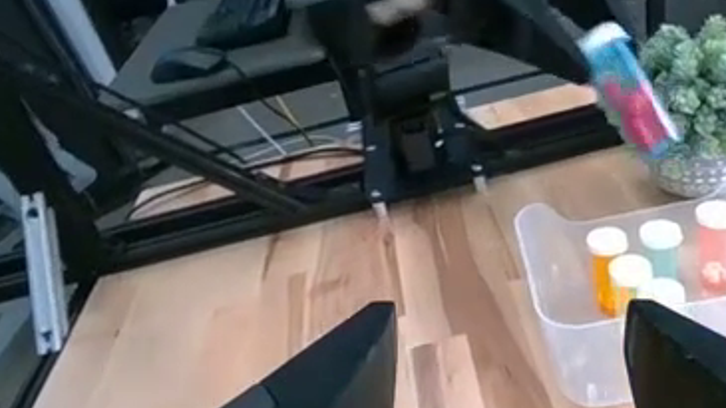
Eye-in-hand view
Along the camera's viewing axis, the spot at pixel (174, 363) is 55.6 cm out.
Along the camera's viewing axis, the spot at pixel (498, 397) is 42.4 cm out.
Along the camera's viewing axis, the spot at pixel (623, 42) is 28.4 cm out.
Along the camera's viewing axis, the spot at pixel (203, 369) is 53.7 cm out.
